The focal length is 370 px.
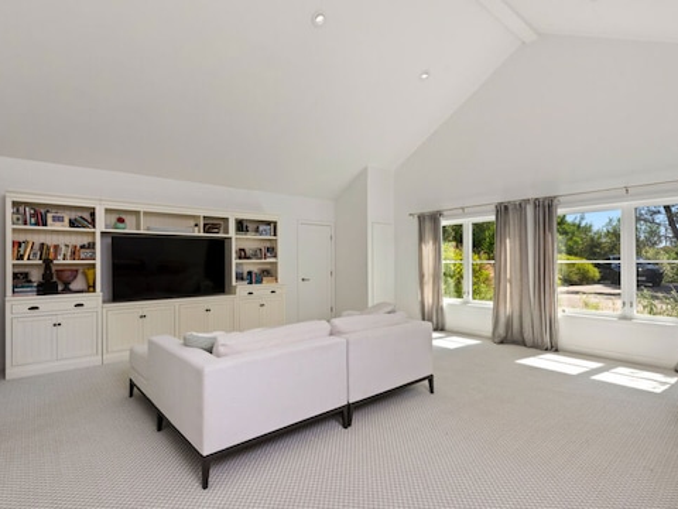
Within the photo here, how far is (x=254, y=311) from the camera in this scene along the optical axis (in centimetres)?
555

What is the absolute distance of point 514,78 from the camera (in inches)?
203

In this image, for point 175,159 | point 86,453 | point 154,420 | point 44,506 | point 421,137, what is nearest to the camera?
point 44,506

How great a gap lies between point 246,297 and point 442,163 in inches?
151

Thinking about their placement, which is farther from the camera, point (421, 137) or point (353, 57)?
point (421, 137)

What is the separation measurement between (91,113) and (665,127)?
20.2 feet

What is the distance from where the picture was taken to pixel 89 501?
184 centimetres

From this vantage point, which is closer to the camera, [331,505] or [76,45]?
[331,505]

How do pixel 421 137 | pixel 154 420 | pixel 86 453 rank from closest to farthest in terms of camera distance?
pixel 86 453, pixel 154 420, pixel 421 137

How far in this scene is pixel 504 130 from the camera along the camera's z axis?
17.9 feet

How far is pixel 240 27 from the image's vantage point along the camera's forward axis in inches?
137

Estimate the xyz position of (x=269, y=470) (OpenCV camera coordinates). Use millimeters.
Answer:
(-423, 1285, 2188)

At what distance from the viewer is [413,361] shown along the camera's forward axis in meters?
3.35

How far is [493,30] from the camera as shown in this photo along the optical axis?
15.3 ft

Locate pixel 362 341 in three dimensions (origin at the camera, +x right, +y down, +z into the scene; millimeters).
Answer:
(173, 679, 2915)

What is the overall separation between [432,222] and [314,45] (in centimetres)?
345

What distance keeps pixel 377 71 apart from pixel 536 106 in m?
2.20

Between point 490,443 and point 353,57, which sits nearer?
point 490,443

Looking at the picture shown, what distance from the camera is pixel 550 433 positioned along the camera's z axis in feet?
9.01

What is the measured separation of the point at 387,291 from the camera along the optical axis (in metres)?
6.83

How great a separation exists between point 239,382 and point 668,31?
197 inches

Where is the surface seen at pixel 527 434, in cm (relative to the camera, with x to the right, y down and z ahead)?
(132, 127, 271)

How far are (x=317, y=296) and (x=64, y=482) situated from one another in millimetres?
5073
